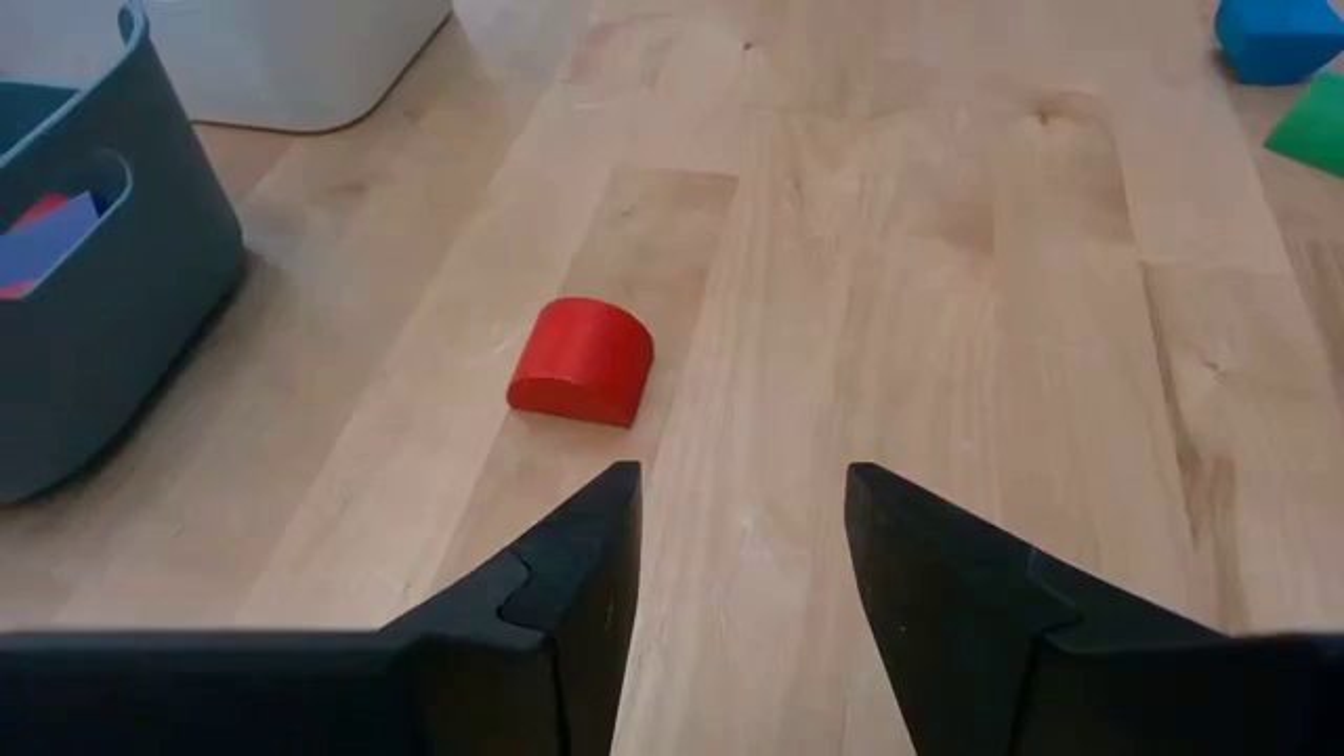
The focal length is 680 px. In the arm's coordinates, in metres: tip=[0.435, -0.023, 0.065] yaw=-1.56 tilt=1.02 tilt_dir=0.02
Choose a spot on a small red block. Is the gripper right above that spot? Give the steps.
Small red block: pixel (584, 360)
Going straight down, the gripper lands at: (723, 640)
Error right in the picture: about -0.037 m
Error up in the picture: about 0.071 m
Picture right, in the arm's axes = (cos(yaw), sin(yaw)) = (cos(-1.56), sin(-1.56)) = (0.011, -1.000)
Picture up, in the arm's axes = (-sin(yaw), cos(yaw)) = (1.000, 0.011)
Move = error right * picture right + error up * picture up = -0.037 * (0.011, -1.000) + 0.071 * (1.000, 0.011) = (0.071, 0.038) m
Goal = tip + move = (0.435, -0.023) + (0.071, 0.038) = (0.506, 0.015) m
Distance to move = sqrt(0.071^2 + 0.038^2) = 0.081 m
Lined up (within 0.02 m)? 0.081 >= 0.02, so no
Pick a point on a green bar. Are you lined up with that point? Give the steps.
Green bar: pixel (1309, 133)
Going straight down, the gripper lands at: (723, 640)
Error right in the picture: about 0.218 m
Error up in the picture: about 0.172 m
Picture right, in the arm's axes = (cos(yaw), sin(yaw)) = (cos(-1.56), sin(-1.56)) = (0.011, -1.000)
Picture up, in the arm's axes = (-sin(yaw), cos(yaw)) = (1.000, 0.011)
Move = error right * picture right + error up * picture up = 0.218 * (0.011, -1.000) + 0.172 * (1.000, 0.011) = (0.174, -0.216) m
Goal = tip + move = (0.435, -0.023) + (0.174, -0.216) = (0.609, -0.239) m
Distance to move = sqrt(0.174^2 + (-0.216)^2) = 0.277 m
Lined up (within 0.02 m)? 0.277 >= 0.02, so no
